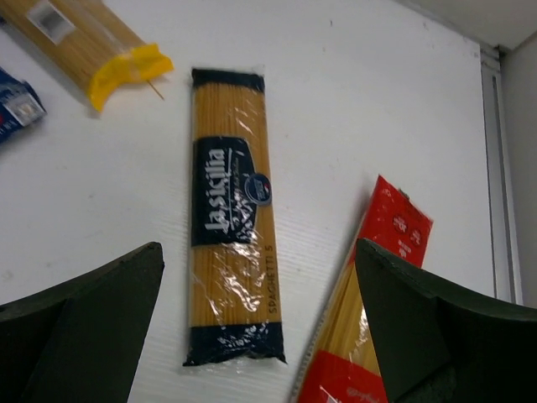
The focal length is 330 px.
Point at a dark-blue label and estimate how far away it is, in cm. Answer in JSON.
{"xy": [228, 189], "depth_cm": 29.1}
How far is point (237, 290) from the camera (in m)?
0.27
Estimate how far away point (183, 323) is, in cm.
27.1
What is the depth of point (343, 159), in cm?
38.2
